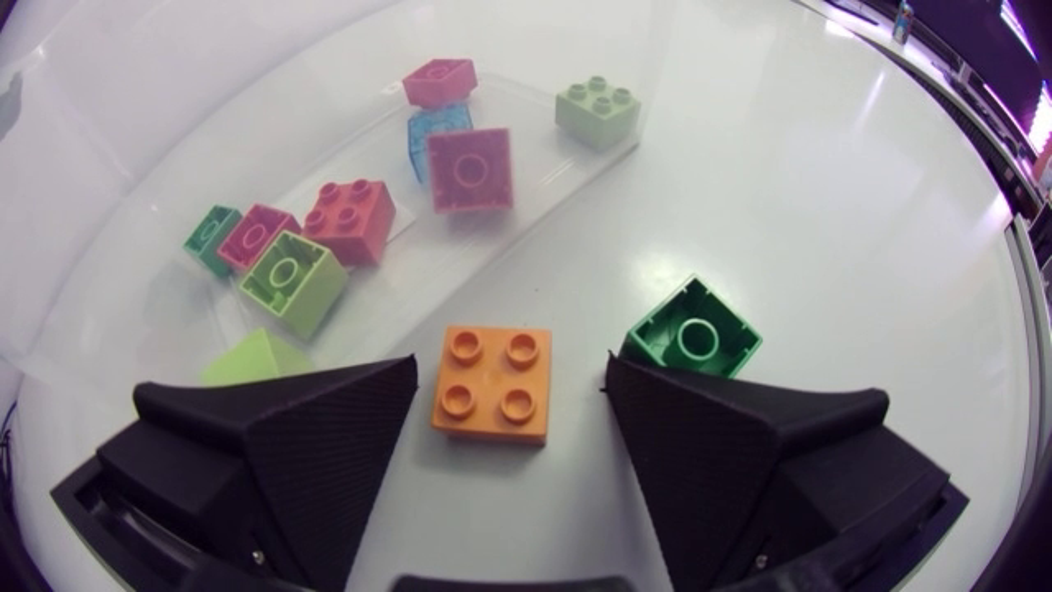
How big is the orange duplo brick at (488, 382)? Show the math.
Actual span ≈ 3.1 cm
Opposite edges: (438, 378), (547, 388)
Span in the image = √((547 − 438)² + (388 − 378)²) = 109 px
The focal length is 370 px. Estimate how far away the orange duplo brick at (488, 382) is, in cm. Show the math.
Depth = focal length × actual span / span in the image = 370 × 3.1 / 109 = 10.5 cm
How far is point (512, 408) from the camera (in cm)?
9.4
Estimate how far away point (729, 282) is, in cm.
13.0
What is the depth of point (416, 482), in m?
0.101
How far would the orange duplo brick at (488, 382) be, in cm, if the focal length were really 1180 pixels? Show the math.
Depth = focal length × actual span / span in the image = 1180 × 3.1 / 109 = 33.6 cm
